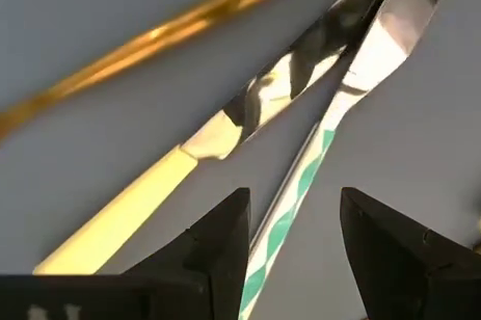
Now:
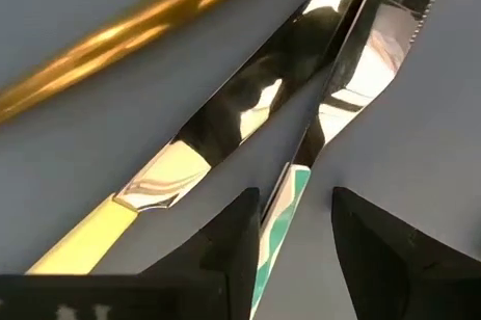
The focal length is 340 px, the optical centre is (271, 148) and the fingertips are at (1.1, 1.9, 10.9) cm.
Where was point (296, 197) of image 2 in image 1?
[322, 152]
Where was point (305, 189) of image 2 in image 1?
[329, 146]
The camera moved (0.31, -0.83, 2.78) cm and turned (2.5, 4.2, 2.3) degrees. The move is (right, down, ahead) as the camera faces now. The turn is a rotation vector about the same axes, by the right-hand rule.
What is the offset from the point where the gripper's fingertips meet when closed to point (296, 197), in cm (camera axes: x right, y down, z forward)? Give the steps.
In image 1: (322, 152)
Lens distortion: small
Without the rotation = (322, 152) rotated by (-2.5, -4.2, -2.3) degrees = (297, 165)
Shift in y = 165 - 197 = -32 px
Pixels from centre = 165 - 148 = 17 px
Depth = (focal length · move down - pixels from centre · move ahead) / shift = (340 · (-0.83) - 17 · 2.78) / (-32) = (-282.2 - 47.26) / (-32) = -329.46 / (-32) = 10.3 cm
Right of the camera = (x - centre x) · depth / focal length = (296 - 271) · 10.3 / 340 = 0.8 cm
Down from the camera = (y - centre y) · depth / focal length = (197 - 148) · 10.3 / 340 = 1.5 cm
From the fingertips = (right, down, depth) - fingertips = (0.8, 1.5, 10.3) - (1.1, 1.9, 10.9) = (-0.3, -0.4, -0.6) cm
Is that point where the fingertips would close? yes
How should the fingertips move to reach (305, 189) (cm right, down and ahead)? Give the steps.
In image 1: (329, 146)
Lens distortion: small
Without the rotation = (329, 146) rotated by (-2.5, -4.2, -2.3) degrees = (304, 159)
Shift in y = 159 - 189 = -30 px
Pixels from centre = 159 - 148 = 11 px
Depth = (focal length · move down - pixels from centre · move ahead) / shift = (340 · (-0.83) - 11 · 2.78) / (-30) = (-282.2 - 30.58) / (-30) = -312.78 / (-30) = 10.4 cm
Right of the camera = (x - centre x) · depth / focal length = (305 - 271) · 10.4 / 340 = 1.0 cm
Down from the camera = (y - centre y) · depth / focal length = (189 - 148) · 10.4 / 340 = 1.3 cm
From the fingertips = (right, down, depth) - fingertips = (1.0, 1.3, 10.4) - (1.1, 1.9, 10.9) = (-0.1, -0.6, -0.5) cm
Is that point where the fingertips would close? yes
